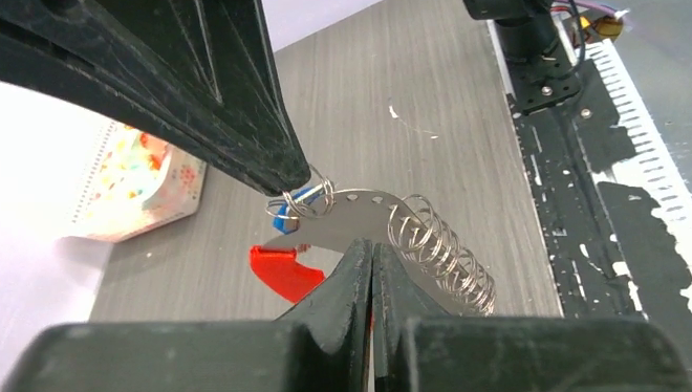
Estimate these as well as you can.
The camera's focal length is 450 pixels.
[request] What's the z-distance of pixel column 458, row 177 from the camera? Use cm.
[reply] 51.5 cm
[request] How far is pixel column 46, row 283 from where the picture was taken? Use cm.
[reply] 74.7 cm
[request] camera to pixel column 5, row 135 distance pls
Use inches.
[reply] 30.0 in
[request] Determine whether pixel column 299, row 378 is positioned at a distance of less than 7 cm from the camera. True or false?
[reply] true
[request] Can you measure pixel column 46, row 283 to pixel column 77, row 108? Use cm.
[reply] 33.4 cm
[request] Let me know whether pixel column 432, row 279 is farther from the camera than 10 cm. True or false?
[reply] true
